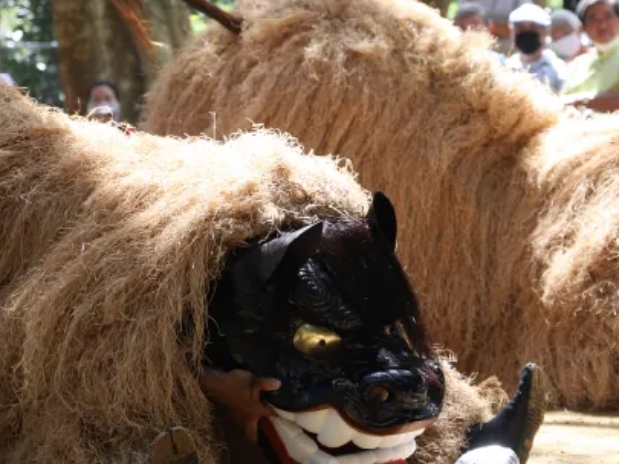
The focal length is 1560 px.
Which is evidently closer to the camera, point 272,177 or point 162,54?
point 272,177

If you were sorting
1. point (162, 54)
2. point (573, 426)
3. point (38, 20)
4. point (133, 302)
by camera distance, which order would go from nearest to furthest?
point (133, 302), point (573, 426), point (162, 54), point (38, 20)

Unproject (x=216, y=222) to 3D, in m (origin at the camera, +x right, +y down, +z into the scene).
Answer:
(-0.26, -0.03, 4.36)

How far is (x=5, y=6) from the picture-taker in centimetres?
1713

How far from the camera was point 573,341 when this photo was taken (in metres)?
6.09

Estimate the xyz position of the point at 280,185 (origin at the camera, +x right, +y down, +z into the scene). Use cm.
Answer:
(-8, -14, 455)

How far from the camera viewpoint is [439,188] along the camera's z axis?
637cm

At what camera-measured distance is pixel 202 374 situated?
436 cm

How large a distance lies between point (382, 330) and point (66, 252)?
3.06ft

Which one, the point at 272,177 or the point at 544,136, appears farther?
the point at 544,136

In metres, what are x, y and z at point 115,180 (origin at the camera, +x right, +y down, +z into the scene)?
(-0.58, -0.15, 4.68)

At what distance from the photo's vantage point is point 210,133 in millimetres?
6433

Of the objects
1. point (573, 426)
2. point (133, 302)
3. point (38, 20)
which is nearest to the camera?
point (133, 302)

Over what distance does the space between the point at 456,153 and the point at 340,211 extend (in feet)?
6.17

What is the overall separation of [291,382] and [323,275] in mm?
325

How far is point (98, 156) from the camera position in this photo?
4.84 metres

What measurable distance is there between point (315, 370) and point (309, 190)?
1.93 ft

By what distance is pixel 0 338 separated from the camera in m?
4.41

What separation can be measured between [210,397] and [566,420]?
201 centimetres

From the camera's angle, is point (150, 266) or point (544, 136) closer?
point (150, 266)

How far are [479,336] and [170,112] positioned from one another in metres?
1.64

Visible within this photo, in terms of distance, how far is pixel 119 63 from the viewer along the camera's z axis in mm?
12860

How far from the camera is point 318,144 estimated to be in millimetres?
6332
